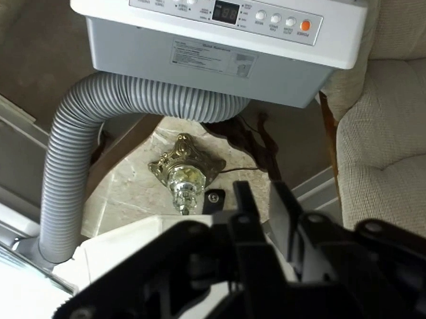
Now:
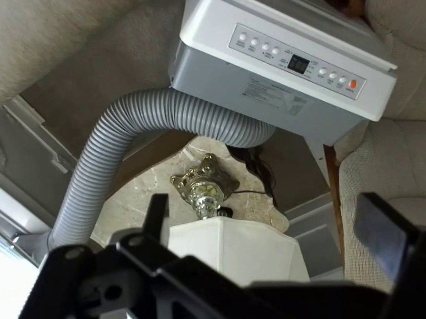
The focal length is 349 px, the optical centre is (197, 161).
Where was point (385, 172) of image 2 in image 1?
[394, 127]
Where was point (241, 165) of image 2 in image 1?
[222, 141]
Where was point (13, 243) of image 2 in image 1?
[12, 250]
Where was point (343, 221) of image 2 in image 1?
[341, 193]
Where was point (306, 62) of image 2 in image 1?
[235, 7]
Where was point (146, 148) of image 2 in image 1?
[127, 135]
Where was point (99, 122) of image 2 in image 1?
[55, 118]
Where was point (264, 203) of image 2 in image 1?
[259, 179]
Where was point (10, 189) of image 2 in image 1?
[0, 196]
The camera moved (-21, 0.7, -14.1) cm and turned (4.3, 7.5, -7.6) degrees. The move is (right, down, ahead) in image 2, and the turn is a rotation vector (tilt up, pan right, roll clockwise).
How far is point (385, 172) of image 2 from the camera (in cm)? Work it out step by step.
In image 1: (394, 127)
Lens distortion: small
Corrected for the turn = (394, 127) rotated by (-4.3, -7.5, 7.6) degrees = (338, 176)
Disparity in x = 338 − 385 = -47 px
Pixels from centre = 338 − 197 = 141 px
Depth = (focal length × move right − pixels from centre × move ahead) ÷ disparity = (349 × (-21) − 141 × (-14.1)) ÷ (-47) = (-7329 − (-1988.1)) ÷ (-47) = -5340.9 ÷ (-47) = 113.6 cm
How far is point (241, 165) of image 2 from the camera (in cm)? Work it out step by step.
In image 1: (222, 141)
Lens distortion: small
Corrected for the turn = (222, 141) rotated by (-4.3, -7.5, 7.6) degrees = (177, 168)
Disparity in x = 177 − 241 = -64 px
Pixels from centre = 177 − 197 = -20 px
Depth = (focal length × move right − pixels from centre × move ahead) ÷ disparity = (349 × (-21) − (-20) × (-14.1)) ÷ (-64) = (-7329 − 282) ÷ (-64) = -7611 ÷ (-64) = 118.9 cm
